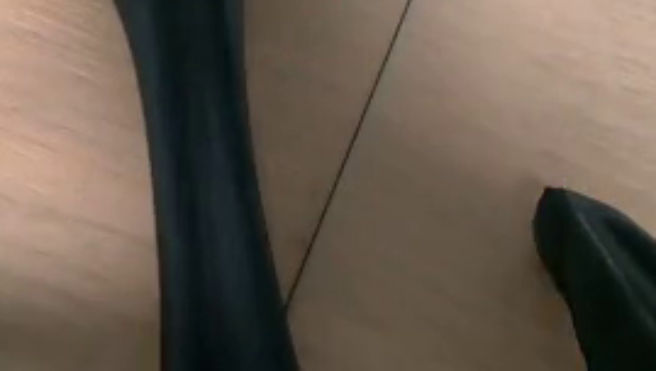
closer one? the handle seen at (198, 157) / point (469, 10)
The handle seen at (198, 157).
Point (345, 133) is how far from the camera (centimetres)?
14.5 centimetres.
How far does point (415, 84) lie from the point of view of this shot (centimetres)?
14.9 centimetres.
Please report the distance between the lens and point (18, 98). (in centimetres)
13.5 centimetres.
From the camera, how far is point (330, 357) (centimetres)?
13.1 centimetres.
